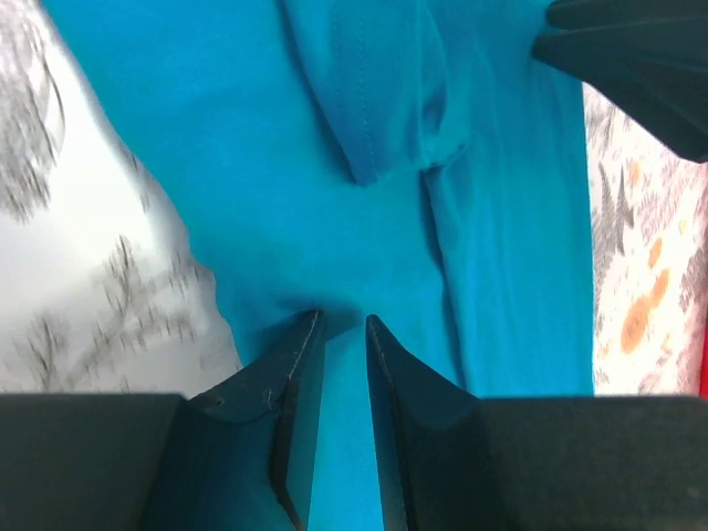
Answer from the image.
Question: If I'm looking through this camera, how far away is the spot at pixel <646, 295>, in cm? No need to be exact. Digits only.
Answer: 32

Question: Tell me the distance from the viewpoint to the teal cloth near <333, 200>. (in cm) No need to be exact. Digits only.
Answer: 14

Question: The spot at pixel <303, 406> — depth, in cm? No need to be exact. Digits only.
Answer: 9

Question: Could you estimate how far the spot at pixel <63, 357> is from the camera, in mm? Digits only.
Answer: 111

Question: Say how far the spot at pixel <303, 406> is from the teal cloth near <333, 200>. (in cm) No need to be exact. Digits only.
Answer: 8

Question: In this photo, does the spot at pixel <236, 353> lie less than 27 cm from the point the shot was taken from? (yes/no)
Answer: yes

